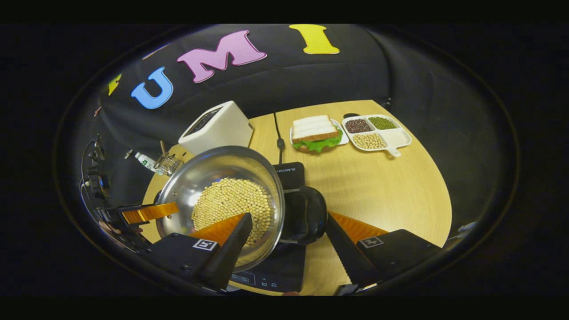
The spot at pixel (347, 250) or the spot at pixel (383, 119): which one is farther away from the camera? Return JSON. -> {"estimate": "spot at pixel (383, 119)"}
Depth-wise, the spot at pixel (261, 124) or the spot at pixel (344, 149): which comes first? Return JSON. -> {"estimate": "spot at pixel (344, 149)"}
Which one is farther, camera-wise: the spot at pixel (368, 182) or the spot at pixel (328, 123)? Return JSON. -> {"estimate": "spot at pixel (328, 123)"}
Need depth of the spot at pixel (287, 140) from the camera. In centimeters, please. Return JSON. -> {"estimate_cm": 34.9}
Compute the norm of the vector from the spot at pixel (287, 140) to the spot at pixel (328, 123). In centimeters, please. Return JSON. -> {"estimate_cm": 11.9}
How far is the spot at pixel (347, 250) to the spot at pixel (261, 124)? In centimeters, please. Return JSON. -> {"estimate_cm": 47.8}
